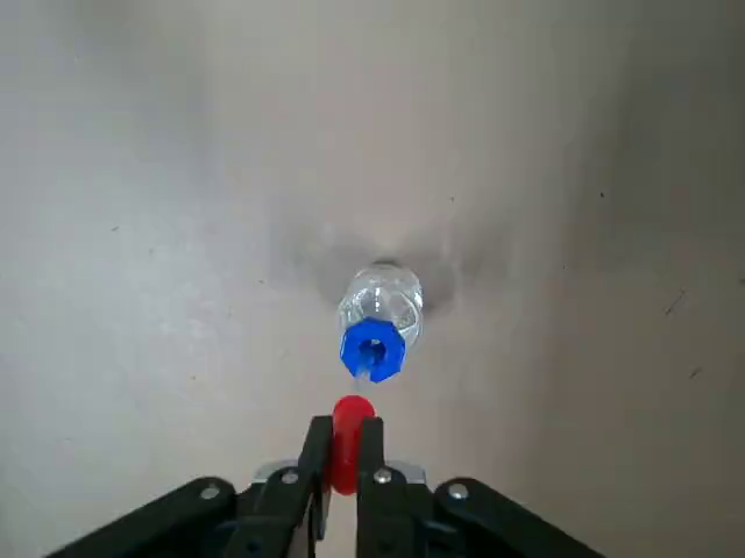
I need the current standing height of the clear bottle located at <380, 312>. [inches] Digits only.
4.1

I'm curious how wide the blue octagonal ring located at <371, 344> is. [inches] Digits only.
1.4

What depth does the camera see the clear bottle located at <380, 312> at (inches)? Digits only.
10.2

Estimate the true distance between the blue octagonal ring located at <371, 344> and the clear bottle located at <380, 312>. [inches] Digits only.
0.8

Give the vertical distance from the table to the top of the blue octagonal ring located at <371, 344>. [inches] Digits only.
4.1

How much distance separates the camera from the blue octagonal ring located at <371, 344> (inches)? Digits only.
10.0

